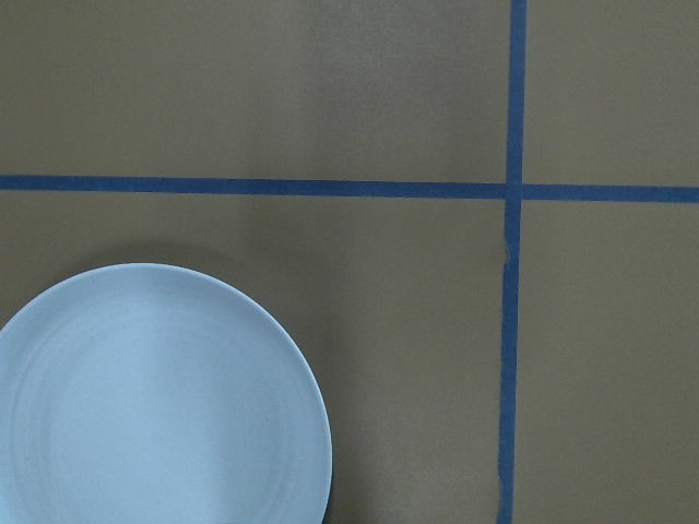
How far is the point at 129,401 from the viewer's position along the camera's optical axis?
0.328 m

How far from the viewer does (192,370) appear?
326 millimetres

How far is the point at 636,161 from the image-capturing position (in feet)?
1.049

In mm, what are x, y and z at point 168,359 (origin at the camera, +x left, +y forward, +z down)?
(118, 327, 64)

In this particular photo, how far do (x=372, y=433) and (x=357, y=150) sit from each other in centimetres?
18.4

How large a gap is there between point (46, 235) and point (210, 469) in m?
0.188

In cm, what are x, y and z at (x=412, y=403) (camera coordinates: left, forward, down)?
(-4.0, 32.5, 9.2)

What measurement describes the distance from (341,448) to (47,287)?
0.725 feet

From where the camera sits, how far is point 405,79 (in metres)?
0.325

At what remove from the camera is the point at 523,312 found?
1.058 feet

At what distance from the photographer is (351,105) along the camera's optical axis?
0.326m

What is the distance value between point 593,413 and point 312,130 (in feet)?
0.837

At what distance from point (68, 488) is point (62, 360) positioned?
84mm

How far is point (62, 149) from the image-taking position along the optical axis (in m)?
0.333

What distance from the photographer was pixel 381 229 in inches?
12.82

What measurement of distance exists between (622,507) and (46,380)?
0.377 m

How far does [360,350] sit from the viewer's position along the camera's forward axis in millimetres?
327

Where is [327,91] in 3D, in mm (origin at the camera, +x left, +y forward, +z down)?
(15, 327, -109)
